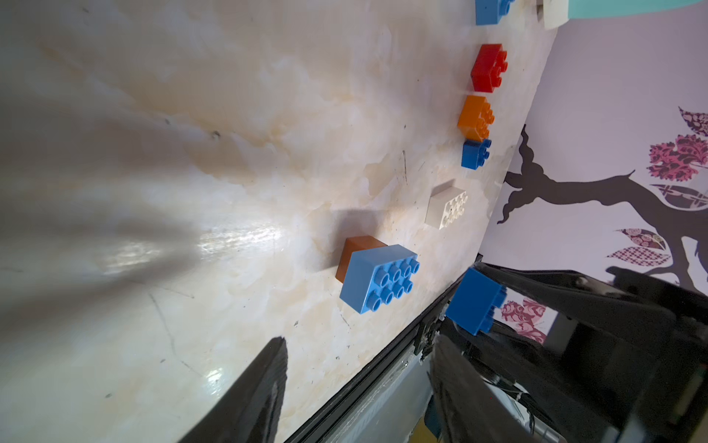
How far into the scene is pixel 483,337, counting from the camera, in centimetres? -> I'd say 15 centimetres.
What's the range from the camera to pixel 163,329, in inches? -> Maybe 4 inches.
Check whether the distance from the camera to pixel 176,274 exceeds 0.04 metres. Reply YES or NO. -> YES
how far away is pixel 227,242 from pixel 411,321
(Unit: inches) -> My estimate is 13 inches.
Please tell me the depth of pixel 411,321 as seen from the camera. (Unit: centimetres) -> It's about 38 centimetres away.
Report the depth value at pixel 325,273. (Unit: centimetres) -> Around 17 centimetres.
